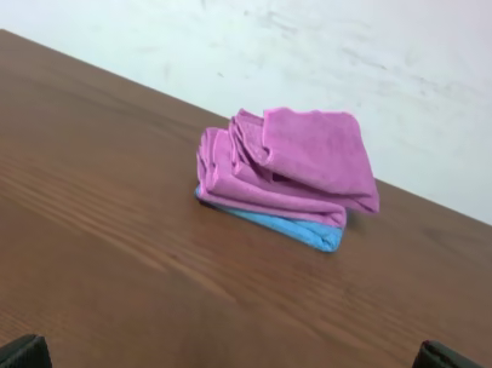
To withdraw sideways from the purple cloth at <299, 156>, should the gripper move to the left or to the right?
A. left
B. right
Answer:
A
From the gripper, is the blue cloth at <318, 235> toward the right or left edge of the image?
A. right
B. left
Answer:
A
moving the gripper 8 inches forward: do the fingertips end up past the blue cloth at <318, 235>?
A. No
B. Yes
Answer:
A
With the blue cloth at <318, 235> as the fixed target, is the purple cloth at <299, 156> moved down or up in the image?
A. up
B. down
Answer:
B
